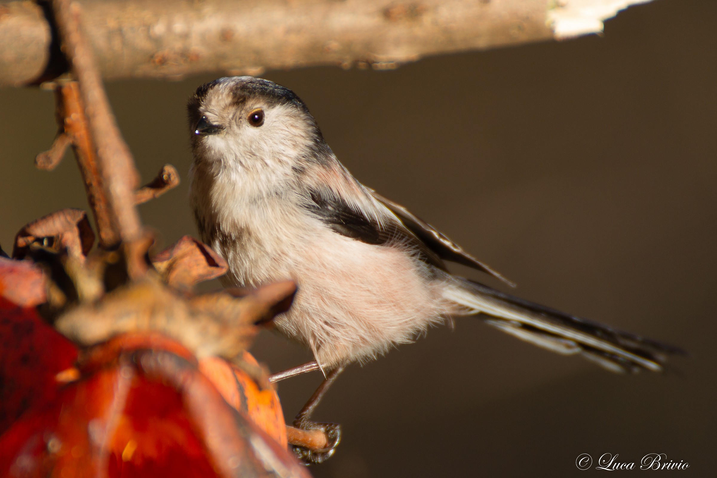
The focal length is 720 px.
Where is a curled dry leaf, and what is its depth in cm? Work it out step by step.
Position in the image: (175, 315)
Edge pixels: (54, 322), (293, 292)
Apparent size = √((293 - 54)² + (322 - 292)²) = 241 px
Actual size ≈ 5.0 cm
Depth = focal length × actual size / apparent size = 720 × 5.0 / 241 = 14.9 cm
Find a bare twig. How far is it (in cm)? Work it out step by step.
Position in the image: (82, 155)
Edge pixels: (56, 82), (110, 247)
Apparent size = √((110 - 56)² + (247 - 82)²) = 174 px
Actual size ≈ 3.8 cm
Depth = focal length × actual size / apparent size = 720 × 3.8 / 174 = 15.7 cm
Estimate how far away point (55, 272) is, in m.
0.150
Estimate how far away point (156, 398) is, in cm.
14.3
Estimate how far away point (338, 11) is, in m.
0.207
